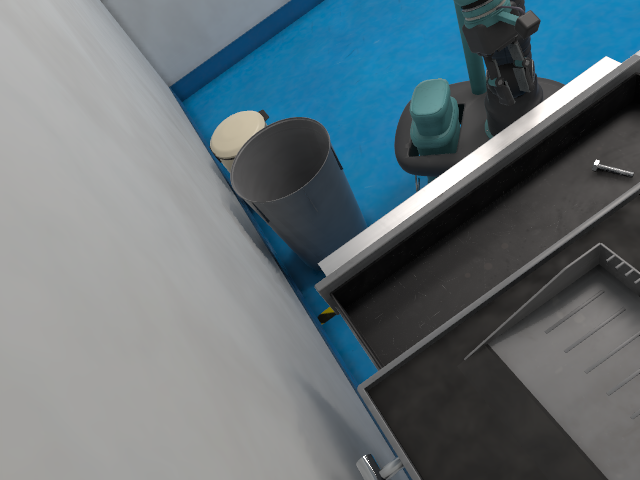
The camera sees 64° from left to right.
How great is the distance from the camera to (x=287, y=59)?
113.41 inches

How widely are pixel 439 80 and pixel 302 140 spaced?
53.9cm

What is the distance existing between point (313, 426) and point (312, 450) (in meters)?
0.094

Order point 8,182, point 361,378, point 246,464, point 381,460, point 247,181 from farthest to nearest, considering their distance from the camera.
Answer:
point 247,181
point 361,378
point 381,460
point 246,464
point 8,182

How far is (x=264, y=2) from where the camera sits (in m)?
2.923

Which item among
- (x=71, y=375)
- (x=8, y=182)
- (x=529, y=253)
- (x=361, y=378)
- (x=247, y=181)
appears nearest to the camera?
(x=71, y=375)

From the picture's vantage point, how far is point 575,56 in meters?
2.095

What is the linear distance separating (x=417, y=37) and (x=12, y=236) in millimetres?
2509

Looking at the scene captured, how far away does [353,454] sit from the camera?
3.020ft

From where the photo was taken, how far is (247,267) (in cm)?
122.5

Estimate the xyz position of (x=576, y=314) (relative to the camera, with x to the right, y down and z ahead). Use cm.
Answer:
(30.2, 8.8, 60.6)

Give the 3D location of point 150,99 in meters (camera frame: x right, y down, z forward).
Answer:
(-0.558, -0.462, 1.693)

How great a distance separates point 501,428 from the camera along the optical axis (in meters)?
0.574

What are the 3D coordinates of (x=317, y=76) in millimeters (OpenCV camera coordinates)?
(-13, -854, 2688)

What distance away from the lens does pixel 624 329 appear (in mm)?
577

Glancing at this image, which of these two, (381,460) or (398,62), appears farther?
(398,62)

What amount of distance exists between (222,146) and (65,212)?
1.618 meters

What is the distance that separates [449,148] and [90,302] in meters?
1.332

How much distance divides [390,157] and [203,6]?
1.436 metres

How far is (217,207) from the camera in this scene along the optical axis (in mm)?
1445

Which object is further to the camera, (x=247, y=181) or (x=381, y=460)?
(x=247, y=181)

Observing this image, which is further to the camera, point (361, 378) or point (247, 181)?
point (247, 181)

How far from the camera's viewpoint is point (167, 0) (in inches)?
105.70
